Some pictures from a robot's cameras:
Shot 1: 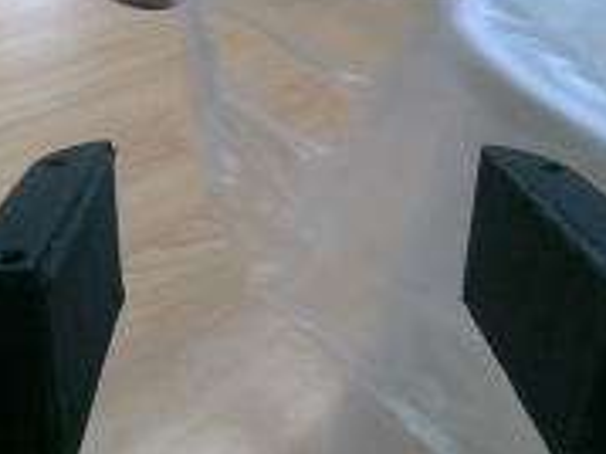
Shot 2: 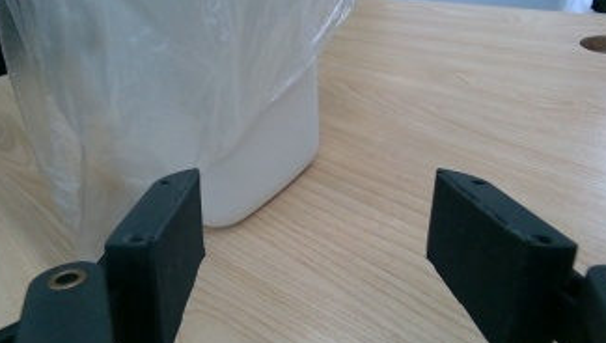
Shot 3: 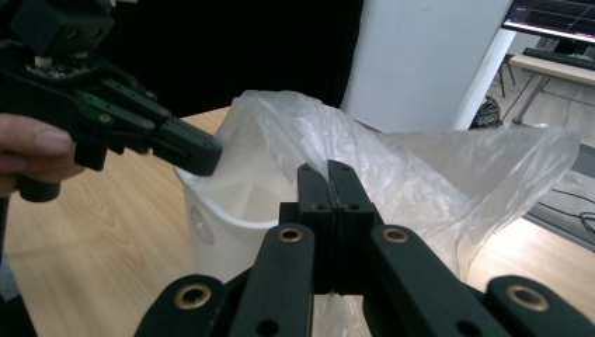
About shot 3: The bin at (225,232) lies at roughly 0.215 m from the camera.
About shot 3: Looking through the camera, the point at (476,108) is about 2.168 m away.
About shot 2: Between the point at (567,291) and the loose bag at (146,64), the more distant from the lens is the loose bag at (146,64).
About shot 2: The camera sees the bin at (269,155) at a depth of 0.226 m.
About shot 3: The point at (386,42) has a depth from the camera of 1.777 m.
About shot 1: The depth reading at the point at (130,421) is 0.231 m.
